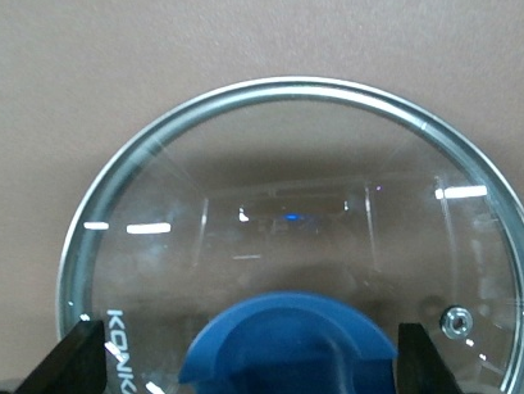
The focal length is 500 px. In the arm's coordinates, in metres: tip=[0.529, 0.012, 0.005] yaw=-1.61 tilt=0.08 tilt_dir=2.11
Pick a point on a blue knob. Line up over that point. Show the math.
Blue knob: pixel (294, 368)
Spot straight below the gripper: (253, 332)
Gap right in the picture ≈ 0.014 m
Gap up in the picture ≈ 0.000 m
Picture right, in the arm's axes = (cos(yaw), sin(yaw)) = (cos(-1.61), sin(-1.61)) = (-0.039, -0.999)
Picture up, in the arm's axes = (-sin(yaw), cos(yaw)) = (0.999, -0.039)
Move = gap right × picture right + gap up × picture up = 0.014 × (-0.039, -0.999) + 0.000 × (0.999, -0.039) = (-0.001, -0.014) m
Target = tip + move = (0.529, 0.012) + (-0.001, -0.014) = (0.528, -0.002) m
Distance to move = √((-0.001)² + (-0.014)²) = 0.014 m
Already lined up (within 0.02 m)? 0.014 < 0.02, so yes
